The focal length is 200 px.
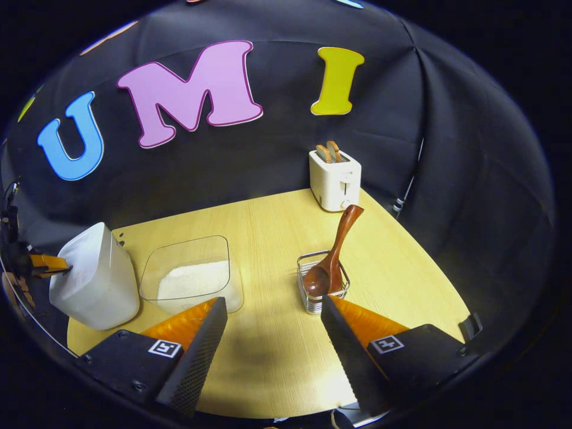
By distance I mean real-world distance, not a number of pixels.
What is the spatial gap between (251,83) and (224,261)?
1.723 feet

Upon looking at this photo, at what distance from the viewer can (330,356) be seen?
0.243 m

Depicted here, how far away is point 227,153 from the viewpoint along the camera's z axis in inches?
21.39

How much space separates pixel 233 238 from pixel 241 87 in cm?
48.3

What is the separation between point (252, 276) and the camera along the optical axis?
0.424 meters

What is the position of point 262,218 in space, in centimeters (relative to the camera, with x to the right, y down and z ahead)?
(-7.6, 1.4, 62.2)

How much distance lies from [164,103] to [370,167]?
2.431 feet

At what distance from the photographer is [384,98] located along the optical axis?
19.46 inches

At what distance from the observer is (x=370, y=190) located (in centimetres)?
76.9

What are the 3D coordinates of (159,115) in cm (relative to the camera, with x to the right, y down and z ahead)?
(-31.4, -29.6, 35.3)

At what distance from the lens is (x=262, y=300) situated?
367 millimetres

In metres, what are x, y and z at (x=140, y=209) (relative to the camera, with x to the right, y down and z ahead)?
(-0.545, -0.027, 0.576)

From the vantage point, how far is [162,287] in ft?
1.138

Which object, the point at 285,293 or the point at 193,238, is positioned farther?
the point at 193,238

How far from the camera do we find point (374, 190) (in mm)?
770

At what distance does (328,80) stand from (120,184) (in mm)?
754

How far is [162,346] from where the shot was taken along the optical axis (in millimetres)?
54

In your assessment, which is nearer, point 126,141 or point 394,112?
point 126,141

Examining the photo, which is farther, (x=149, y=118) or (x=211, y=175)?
(x=211, y=175)

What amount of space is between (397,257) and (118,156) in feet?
2.740

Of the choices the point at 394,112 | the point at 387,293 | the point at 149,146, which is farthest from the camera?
the point at 394,112

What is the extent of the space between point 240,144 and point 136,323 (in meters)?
0.640

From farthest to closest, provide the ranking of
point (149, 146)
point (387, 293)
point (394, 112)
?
point (394, 112) > point (149, 146) > point (387, 293)
